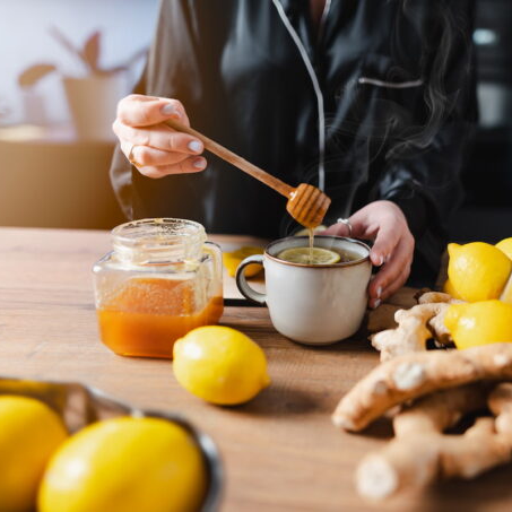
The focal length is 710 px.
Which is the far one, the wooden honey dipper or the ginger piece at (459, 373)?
wooden honey dipper
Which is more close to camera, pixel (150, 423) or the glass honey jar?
pixel (150, 423)
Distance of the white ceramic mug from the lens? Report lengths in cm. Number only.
57.2
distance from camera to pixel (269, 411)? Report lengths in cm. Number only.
50.8
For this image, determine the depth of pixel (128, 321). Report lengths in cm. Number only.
56.2
